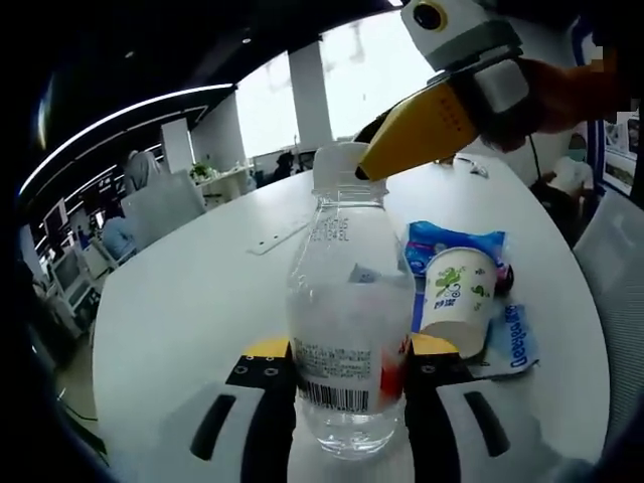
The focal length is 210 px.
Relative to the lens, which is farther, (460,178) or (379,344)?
(460,178)

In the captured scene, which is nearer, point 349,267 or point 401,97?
point 349,267

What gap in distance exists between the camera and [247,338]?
210 mm

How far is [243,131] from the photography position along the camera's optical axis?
3.618m

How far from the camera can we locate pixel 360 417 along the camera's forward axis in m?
0.069

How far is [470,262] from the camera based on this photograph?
0.520 ft

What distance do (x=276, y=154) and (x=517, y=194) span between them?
2.782m

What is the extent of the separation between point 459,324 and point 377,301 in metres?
0.087

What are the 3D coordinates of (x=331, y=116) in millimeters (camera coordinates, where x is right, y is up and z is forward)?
(-156, 1859, 2600)

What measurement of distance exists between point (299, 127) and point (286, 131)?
1.213ft

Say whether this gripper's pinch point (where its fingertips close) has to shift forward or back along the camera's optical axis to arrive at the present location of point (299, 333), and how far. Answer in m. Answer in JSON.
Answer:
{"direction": "back", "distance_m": 0.043}

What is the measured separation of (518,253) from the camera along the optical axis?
268mm

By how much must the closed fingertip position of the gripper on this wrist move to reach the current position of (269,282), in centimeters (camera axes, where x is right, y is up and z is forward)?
(-10.7, -0.1, 17.7)

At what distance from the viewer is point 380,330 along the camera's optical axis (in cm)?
7.4

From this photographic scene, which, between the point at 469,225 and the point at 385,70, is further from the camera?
the point at 385,70

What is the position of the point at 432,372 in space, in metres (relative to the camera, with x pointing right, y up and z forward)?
(0.036, -0.050, 0.069)

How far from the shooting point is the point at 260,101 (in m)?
3.072

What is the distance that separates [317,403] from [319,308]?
0.047 meters

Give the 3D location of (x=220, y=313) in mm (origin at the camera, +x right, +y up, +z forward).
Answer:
(-167, -90, 248)

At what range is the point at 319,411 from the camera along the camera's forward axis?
0.073m

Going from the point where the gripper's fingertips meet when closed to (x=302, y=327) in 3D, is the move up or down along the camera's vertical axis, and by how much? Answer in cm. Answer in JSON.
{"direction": "up", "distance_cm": 1.9}

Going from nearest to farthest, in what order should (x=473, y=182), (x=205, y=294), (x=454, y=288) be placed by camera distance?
(x=454, y=288) < (x=205, y=294) < (x=473, y=182)

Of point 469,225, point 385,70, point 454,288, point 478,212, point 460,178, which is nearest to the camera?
point 454,288

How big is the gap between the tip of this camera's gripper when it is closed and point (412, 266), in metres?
0.146

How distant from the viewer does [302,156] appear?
2762 millimetres

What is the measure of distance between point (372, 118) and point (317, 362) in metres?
2.861
